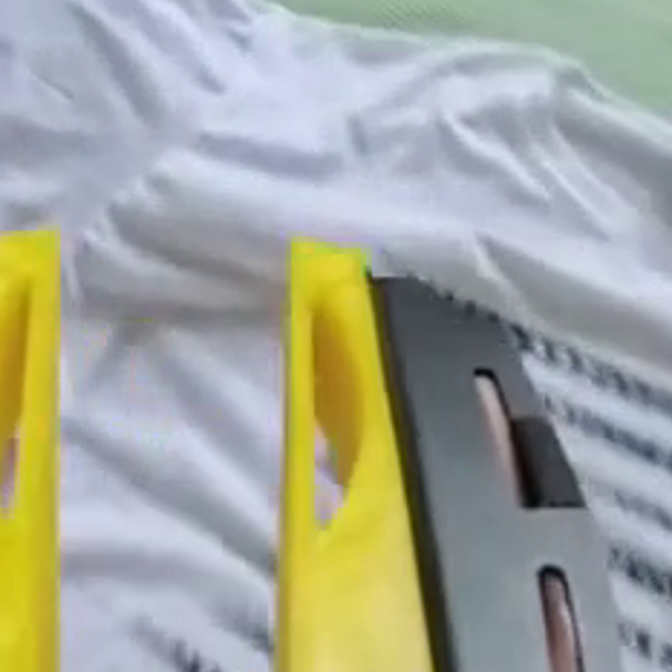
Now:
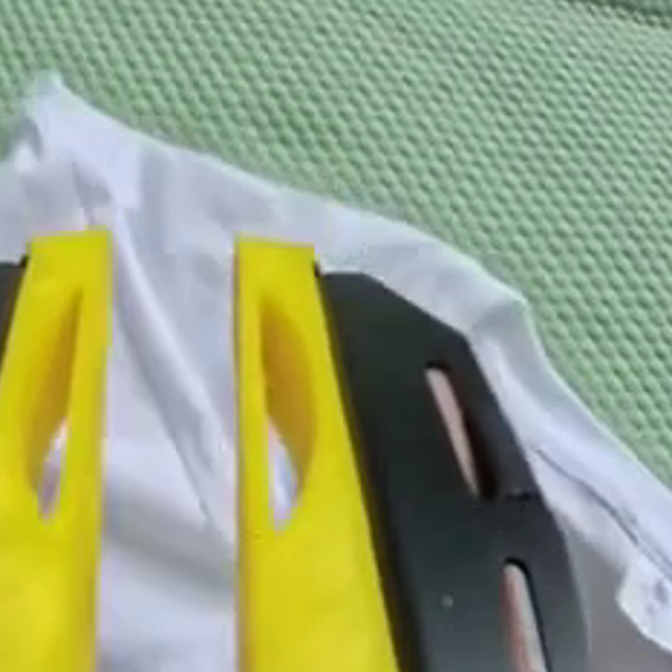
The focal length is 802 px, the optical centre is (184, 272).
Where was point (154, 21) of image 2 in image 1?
out of view
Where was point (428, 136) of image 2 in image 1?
[522, 23]
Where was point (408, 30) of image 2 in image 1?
out of view
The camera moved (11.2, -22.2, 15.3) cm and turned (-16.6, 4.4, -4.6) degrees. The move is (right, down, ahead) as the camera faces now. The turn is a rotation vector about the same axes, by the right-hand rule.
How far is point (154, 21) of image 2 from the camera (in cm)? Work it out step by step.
In image 1: out of view, so can't triangulate
Depth: about 28.7 cm
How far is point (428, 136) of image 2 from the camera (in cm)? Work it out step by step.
In image 1: (522, 23)
Lens distortion: too large to triangulate
Depth: about 26.8 cm
